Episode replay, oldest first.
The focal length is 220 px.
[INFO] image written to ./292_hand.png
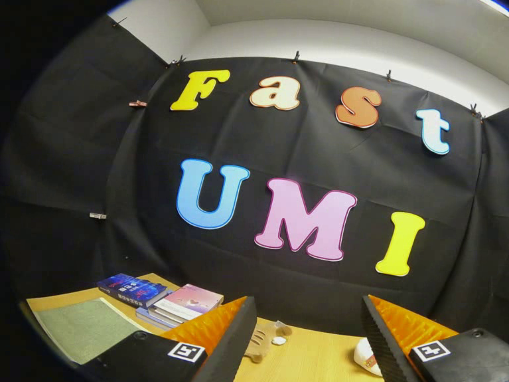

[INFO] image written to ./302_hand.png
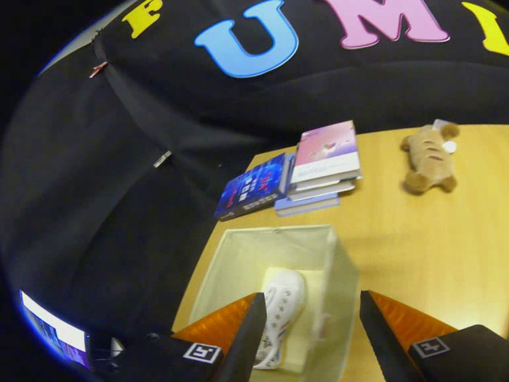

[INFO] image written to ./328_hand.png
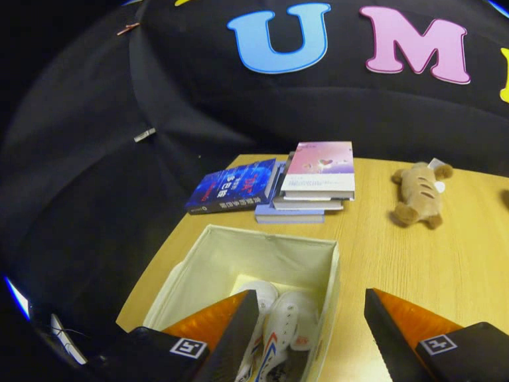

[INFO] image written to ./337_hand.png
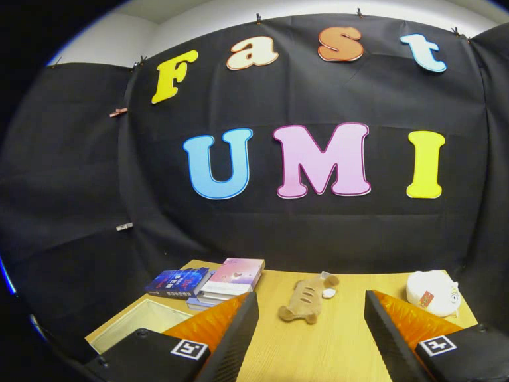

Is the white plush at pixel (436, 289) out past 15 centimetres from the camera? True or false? True.
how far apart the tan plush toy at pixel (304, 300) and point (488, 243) 83.6 centimetres.
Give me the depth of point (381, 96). 64.1 centimetres.
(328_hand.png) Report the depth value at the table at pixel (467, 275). 23.4 centimetres.
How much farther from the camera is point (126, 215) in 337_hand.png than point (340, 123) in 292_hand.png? 22.0 centimetres.
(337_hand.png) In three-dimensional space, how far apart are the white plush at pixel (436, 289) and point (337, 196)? 50.5 centimetres.
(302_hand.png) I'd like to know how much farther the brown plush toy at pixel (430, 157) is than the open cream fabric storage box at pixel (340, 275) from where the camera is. 10.5 centimetres.
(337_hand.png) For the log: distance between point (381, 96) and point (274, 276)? 90.1 centimetres.
